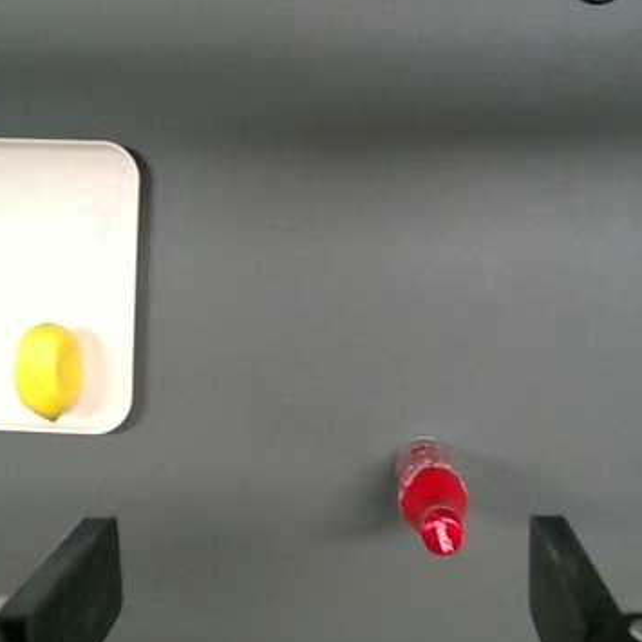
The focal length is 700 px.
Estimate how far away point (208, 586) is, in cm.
63.5
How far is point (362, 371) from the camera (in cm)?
63.8
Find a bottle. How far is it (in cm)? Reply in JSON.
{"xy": [431, 487], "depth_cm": 50.6}
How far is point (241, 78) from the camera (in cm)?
64.6
